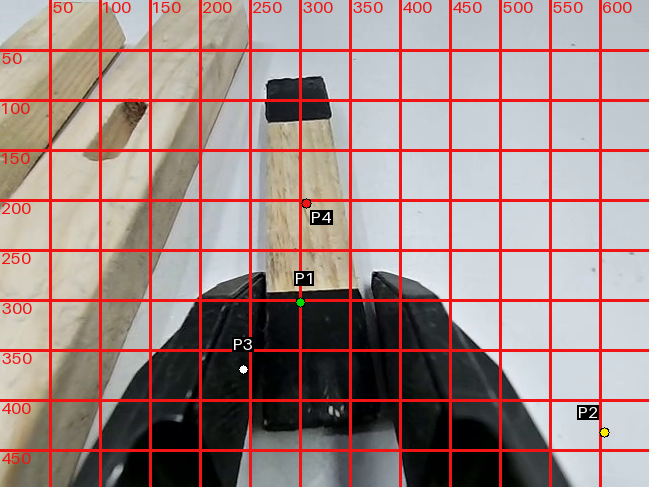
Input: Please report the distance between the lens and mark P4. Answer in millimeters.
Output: 108
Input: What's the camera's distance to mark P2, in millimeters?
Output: 81
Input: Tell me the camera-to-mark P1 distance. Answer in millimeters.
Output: 89
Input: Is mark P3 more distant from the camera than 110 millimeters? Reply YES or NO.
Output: NO
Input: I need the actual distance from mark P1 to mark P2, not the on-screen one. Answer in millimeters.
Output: 89
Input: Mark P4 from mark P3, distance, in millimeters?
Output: 59
